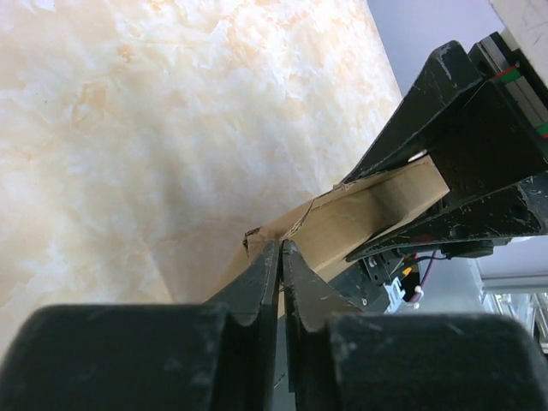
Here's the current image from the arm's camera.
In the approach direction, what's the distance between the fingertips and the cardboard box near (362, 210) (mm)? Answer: Approx. 45 mm.
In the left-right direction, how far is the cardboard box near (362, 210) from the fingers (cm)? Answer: 4.8 cm to the right.
